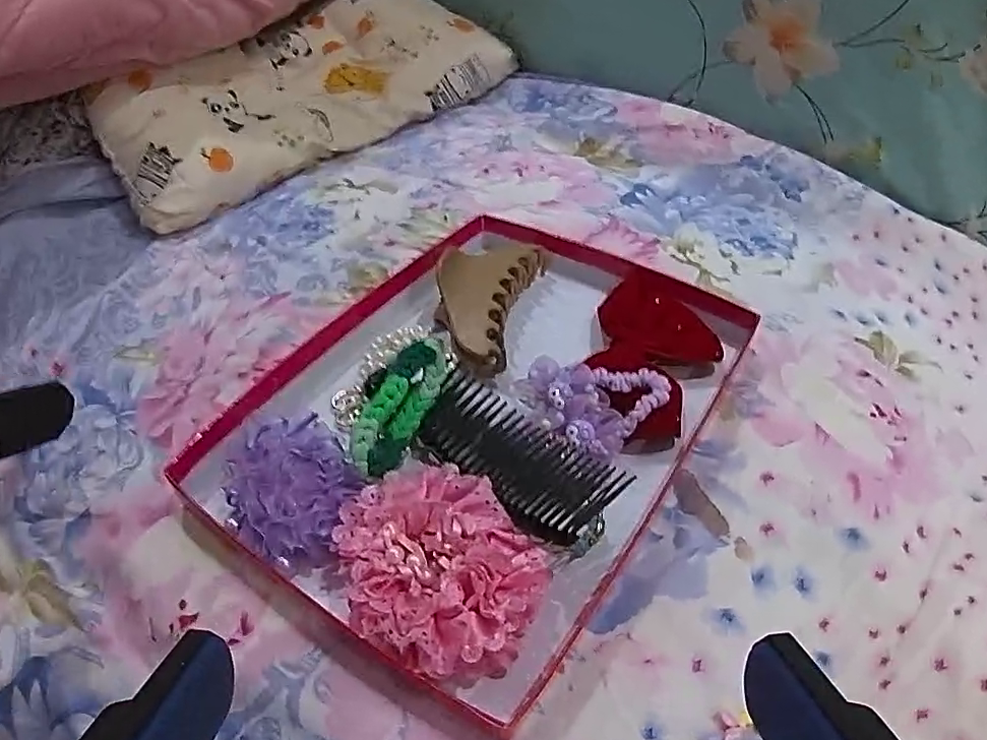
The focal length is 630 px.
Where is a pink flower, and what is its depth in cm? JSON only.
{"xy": [446, 586], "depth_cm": 24.2}
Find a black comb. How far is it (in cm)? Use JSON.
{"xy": [553, 489], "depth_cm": 27.5}
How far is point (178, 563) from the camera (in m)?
0.284
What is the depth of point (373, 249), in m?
0.446
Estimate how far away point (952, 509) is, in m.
0.300
